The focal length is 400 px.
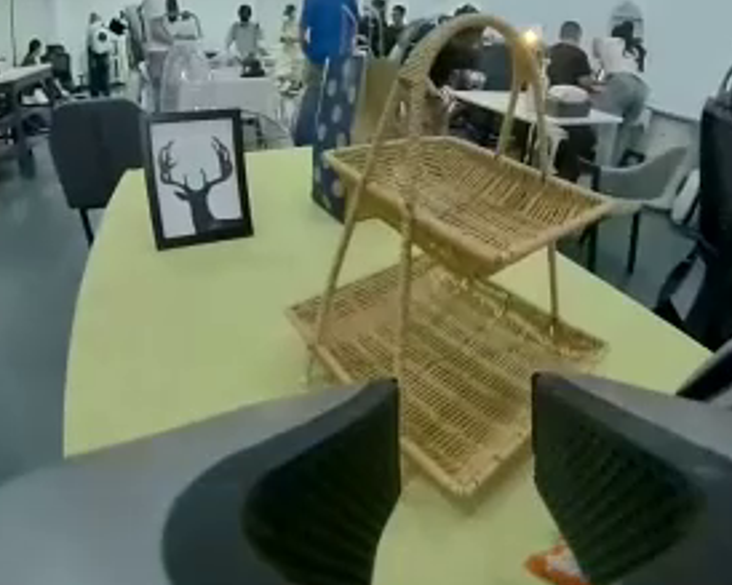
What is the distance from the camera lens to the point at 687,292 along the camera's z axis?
0.820 metres

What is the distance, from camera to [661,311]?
3.063 feet

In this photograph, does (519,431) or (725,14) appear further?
(725,14)

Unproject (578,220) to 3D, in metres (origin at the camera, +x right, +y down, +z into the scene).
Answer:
(0.147, -0.046, 0.253)

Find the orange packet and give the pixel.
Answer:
(557,575)

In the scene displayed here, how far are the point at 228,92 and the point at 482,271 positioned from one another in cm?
298.4

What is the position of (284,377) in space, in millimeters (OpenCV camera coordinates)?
(-85, 89, 437)

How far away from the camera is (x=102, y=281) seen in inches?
21.79

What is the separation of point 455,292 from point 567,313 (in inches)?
6.25

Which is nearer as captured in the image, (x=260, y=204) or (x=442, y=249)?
(x=442, y=249)

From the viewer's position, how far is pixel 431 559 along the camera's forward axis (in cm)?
28.7

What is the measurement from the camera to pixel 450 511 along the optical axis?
0.316 metres

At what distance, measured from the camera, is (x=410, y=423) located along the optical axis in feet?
1.197

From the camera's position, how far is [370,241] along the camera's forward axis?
66.6cm

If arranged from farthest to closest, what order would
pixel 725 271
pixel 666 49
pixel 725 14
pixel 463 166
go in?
pixel 666 49, pixel 725 14, pixel 725 271, pixel 463 166

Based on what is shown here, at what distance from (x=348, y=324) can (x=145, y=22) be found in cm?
297.1

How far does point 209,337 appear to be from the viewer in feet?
1.582

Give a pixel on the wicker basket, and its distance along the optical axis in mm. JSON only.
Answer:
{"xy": [455, 292], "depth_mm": 510}

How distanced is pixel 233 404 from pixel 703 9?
11.604 feet
